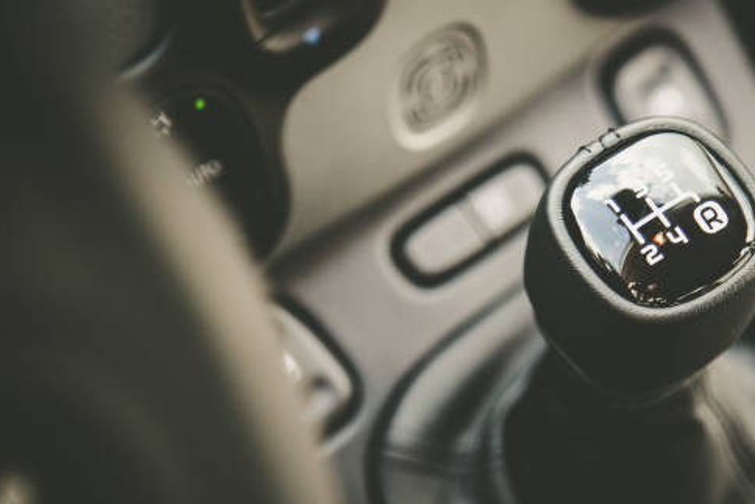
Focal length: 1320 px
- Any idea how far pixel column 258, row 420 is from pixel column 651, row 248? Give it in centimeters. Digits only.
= 9.6
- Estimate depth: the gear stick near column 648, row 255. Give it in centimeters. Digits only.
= 29.2
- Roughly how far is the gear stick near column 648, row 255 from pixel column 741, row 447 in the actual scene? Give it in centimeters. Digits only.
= 13.7
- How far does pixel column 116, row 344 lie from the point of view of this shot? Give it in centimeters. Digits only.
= 24.5
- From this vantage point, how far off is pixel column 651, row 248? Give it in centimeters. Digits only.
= 29.2
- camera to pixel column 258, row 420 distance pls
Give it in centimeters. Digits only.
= 25.5
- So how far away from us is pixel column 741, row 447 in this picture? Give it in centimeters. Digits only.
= 40.9
